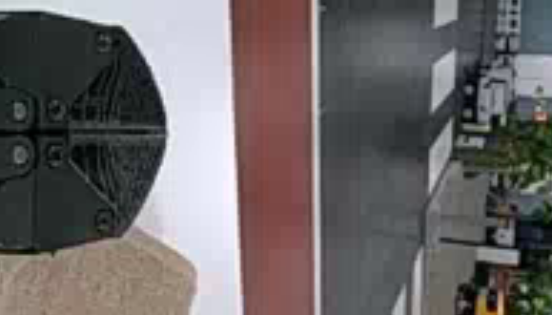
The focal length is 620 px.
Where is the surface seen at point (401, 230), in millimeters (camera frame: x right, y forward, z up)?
(1138, 5484, -654)

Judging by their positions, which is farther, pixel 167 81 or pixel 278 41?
pixel 278 41

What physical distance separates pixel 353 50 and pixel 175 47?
3.47 meters

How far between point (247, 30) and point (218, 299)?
2084 mm

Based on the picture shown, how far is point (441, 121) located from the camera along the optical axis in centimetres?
716.8

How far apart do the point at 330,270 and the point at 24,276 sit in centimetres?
352.3

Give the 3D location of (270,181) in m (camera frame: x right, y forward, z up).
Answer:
(-0.014, 2.851, -0.108)

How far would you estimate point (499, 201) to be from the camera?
362.12 inches

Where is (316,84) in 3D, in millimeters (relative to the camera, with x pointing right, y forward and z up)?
(216, 3201, 378)

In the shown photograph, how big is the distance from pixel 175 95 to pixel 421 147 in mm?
5902

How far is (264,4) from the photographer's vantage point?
2.59 meters

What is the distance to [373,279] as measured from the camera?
466.5cm

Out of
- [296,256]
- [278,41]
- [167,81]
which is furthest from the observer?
[296,256]

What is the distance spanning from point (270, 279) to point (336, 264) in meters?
0.94

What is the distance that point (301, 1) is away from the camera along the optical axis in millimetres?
2943

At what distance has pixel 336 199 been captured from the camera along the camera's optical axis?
3.70m

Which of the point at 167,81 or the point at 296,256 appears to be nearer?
the point at 167,81

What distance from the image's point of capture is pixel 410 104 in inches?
214.73

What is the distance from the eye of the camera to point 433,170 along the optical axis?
6.83 meters

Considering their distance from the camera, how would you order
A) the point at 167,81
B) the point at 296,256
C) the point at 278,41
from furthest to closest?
the point at 296,256 → the point at 278,41 → the point at 167,81

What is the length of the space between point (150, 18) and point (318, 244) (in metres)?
3.16

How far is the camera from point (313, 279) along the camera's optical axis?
344.9 centimetres
